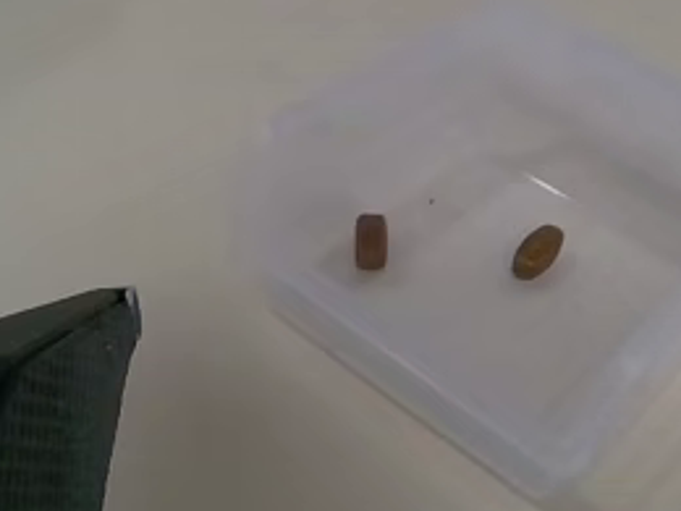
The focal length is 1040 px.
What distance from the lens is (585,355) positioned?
0.809ft

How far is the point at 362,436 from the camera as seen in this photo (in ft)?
0.74

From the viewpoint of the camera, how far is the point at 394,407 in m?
0.23

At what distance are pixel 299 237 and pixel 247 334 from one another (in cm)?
3.7

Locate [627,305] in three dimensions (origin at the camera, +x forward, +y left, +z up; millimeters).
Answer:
(260, -73, -12)

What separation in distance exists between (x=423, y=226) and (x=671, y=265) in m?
0.07

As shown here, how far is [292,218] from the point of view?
278mm

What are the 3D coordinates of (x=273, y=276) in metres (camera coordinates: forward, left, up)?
(0.250, 0.016, -0.004)

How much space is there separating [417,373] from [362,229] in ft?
0.15

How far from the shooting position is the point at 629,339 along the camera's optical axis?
0.824 ft

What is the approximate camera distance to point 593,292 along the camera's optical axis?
26.4 centimetres

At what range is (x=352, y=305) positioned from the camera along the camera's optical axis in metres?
0.24

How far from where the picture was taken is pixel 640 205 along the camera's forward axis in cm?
29.0

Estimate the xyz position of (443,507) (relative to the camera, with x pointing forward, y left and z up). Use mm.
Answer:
(214, -21, -52)

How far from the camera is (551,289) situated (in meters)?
0.26
